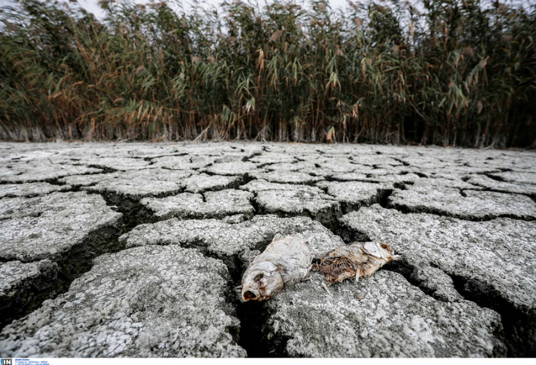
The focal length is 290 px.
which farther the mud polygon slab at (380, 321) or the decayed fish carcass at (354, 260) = The decayed fish carcass.
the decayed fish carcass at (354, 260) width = 60 mm.
